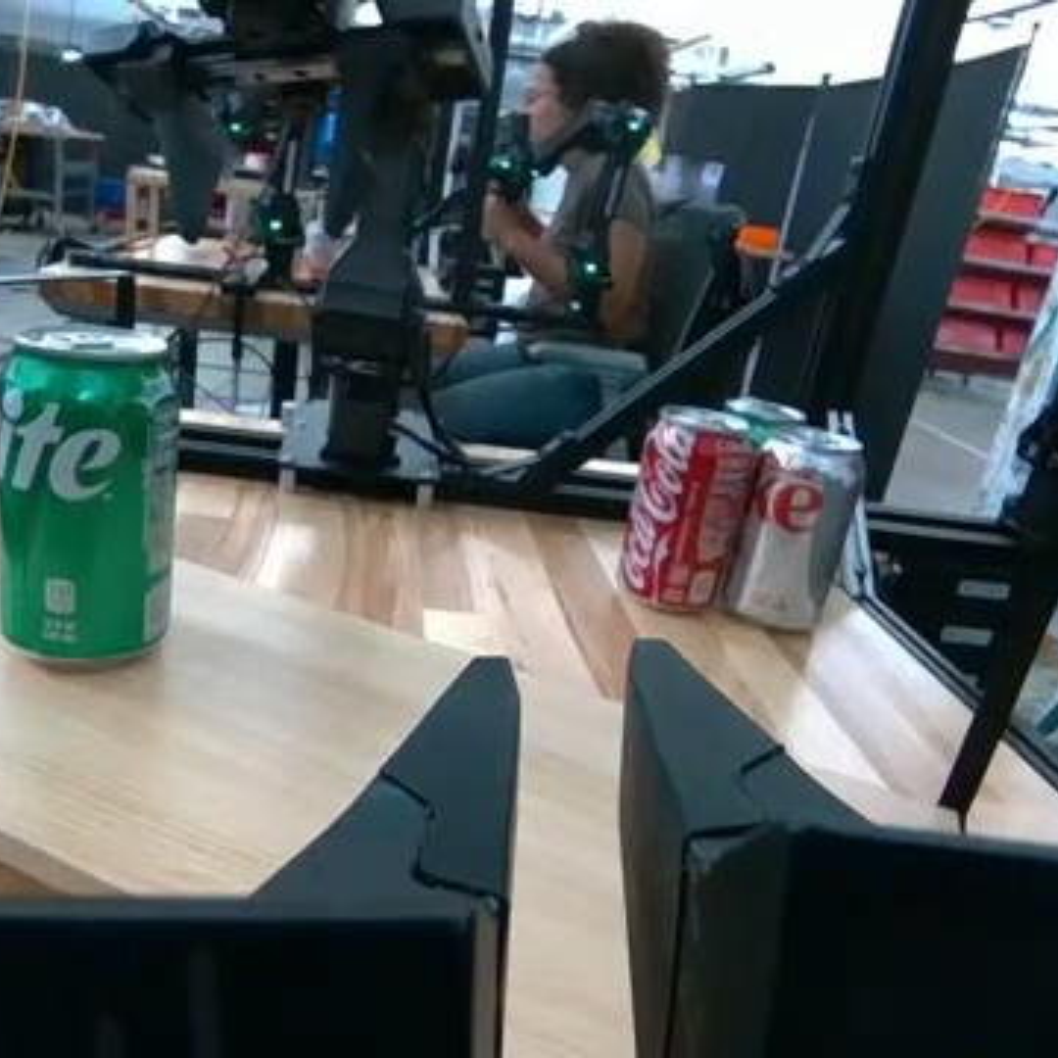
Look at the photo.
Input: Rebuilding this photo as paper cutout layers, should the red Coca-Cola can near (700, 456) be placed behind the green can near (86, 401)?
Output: yes
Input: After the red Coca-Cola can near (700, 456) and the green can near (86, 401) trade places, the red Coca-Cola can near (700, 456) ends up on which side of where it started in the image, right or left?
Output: left
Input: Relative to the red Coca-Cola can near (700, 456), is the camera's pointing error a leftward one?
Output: yes
